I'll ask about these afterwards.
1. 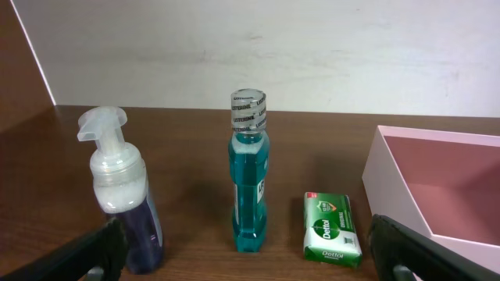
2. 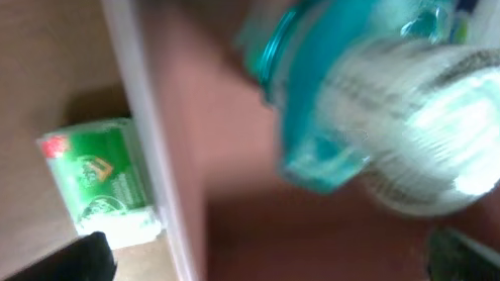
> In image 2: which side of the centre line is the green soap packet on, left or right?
left
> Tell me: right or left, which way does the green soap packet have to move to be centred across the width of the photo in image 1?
left
